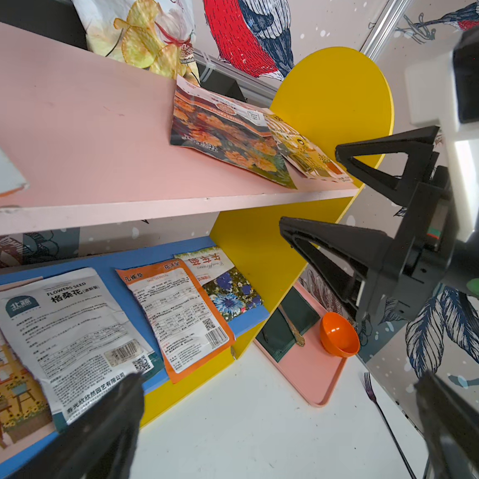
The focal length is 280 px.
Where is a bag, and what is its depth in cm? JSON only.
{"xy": [137, 20], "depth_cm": 30.4}
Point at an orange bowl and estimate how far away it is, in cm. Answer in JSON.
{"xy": [336, 332], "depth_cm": 73.2}
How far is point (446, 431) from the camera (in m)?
0.079
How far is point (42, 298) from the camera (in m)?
0.324
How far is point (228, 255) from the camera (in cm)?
55.9
